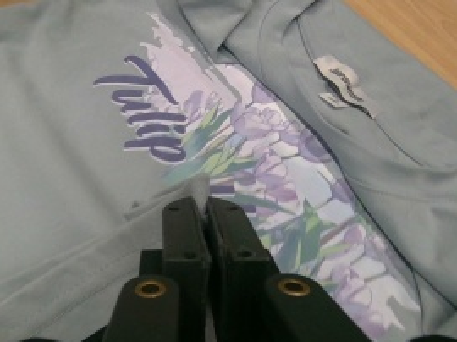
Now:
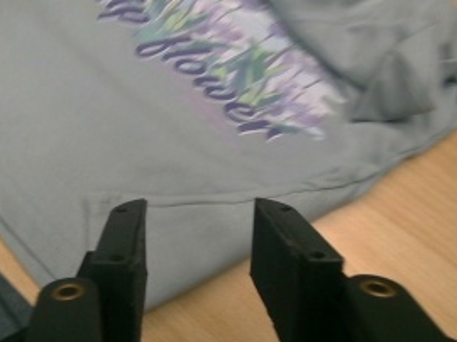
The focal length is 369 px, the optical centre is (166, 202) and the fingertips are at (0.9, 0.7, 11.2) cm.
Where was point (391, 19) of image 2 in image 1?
out of view
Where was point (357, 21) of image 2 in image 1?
[446, 201]
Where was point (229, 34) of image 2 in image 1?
[280, 191]
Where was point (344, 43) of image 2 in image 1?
[427, 229]
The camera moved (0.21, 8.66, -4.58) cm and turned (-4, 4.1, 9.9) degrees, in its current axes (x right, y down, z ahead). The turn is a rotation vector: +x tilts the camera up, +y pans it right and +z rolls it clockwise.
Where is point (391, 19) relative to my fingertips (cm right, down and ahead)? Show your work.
Same point in image 1: out of view, so can't triangulate
Depth by eye ≈ 26.9 cm
Right of the camera ≈ 16.6 cm
Down from the camera ≈ -13.5 cm
From the fingertips = (right, down, depth) − fingertips = (16.6, -13.5, 26.9) − (0.9, 0.7, 11.2) = (15.7, -14.2, 15.7) cm
If I closed now, would that point be between the fingertips? no
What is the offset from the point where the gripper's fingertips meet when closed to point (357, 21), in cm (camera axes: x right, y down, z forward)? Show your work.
Same point in image 1: (446, 201)
Lens distortion: small
With the camera's turn undone = (446, 201) rotated by (4, -4.1, -9.9) degrees = (402, 132)
Shift in y = 132 − 21 = 111 px
Pixels from centre = 132 − 202 = -70 px
Depth = (focal length × move down − pixels from centre × move ahead) ÷ shift = (369 × 8.66 − (-70) × (-4.58)) ÷ 111 = (3195.54 − 320.6) ÷ 111 = 2874.94 ÷ 111 = 25.9 cm
Right of the camera ≈ 13.5 cm
Down from the camera ≈ -12.9 cm
From the fingertips = (right, down, depth) − fingertips = (13.5, -12.9, 25.9) − (0.9, 0.7, 11.2) = (12.6, -13.6, 14.7) cm
If I closed now, would that point be between the fingertips? no
